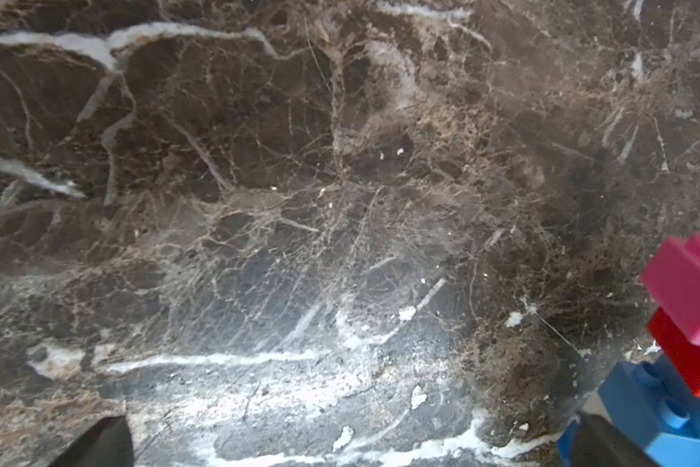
What's the lateral misalignment of the blue block seen at column 647, row 415 relative to the jaws? Report lengths in centimeters. Answer in a sentence.

Seen from the wrist camera, the blue block seen at column 647, row 415 is offset from the fingertips by 11.6 cm to the right.

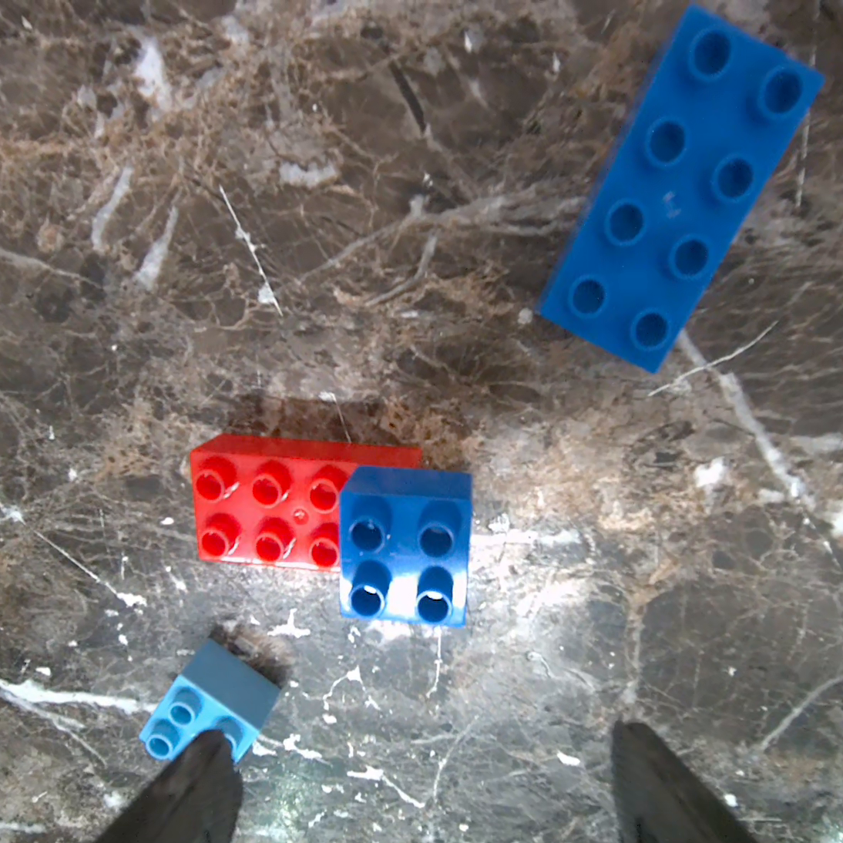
What's the lateral misalignment of the small blue brick seen at column 730, row 94 relative to the jaws? Report lengths in centimeters. Answer in a sentence.

Seen from the wrist camera, the small blue brick seen at column 730, row 94 is offset from the fingertips by 6.4 cm to the right.

